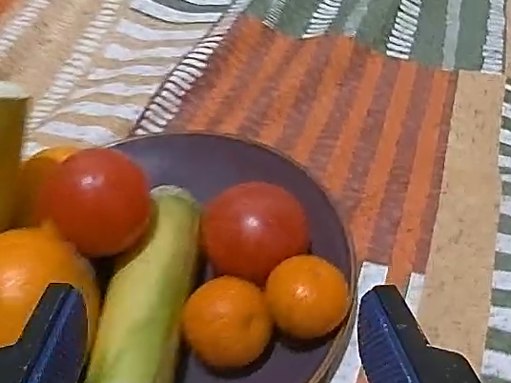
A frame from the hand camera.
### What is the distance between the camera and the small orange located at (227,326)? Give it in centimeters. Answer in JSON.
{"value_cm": 22.8}

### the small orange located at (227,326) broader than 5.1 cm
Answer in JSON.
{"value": false}

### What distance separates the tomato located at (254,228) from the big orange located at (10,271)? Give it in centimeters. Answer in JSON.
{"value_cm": 10.3}

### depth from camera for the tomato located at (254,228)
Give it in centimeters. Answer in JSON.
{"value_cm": 24.9}

